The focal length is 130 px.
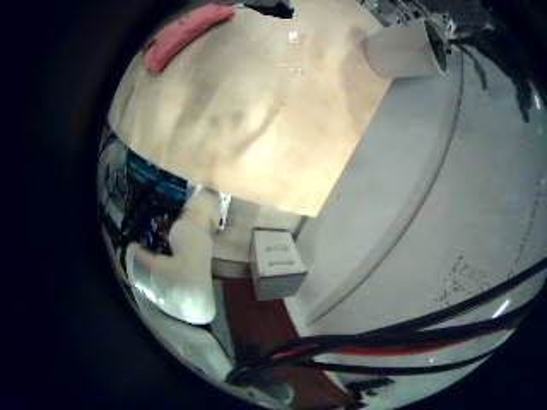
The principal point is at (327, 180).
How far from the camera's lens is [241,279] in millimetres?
1021

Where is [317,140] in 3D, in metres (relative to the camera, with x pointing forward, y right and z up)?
(0.344, -0.031, 0.109)

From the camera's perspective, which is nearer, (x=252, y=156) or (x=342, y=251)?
(x=252, y=156)

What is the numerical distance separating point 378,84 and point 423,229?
2.259 feet

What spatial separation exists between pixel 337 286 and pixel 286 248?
55.9 cm

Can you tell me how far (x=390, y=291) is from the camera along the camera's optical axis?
1.740ft

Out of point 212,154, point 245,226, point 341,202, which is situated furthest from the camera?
point 245,226

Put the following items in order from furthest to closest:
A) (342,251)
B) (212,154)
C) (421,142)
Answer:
(342,251), (421,142), (212,154)

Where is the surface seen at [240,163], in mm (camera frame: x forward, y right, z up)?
(267, -210, 41)

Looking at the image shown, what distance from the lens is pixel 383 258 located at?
641 millimetres

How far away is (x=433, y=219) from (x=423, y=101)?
0.781 meters

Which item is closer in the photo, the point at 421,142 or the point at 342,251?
the point at 421,142

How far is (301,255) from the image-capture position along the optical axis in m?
1.135

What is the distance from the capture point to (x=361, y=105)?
0.363 m

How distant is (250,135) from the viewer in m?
0.257

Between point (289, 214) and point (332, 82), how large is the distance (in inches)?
48.10

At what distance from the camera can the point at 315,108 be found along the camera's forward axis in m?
0.304

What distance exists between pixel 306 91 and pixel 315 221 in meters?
1.044

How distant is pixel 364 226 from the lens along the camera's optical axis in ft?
2.596

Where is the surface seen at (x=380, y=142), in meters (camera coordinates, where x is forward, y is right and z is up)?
(0.866, 0.376, 0.273)

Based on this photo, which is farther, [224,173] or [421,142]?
[421,142]

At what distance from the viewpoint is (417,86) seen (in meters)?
0.715

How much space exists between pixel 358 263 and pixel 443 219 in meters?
0.579
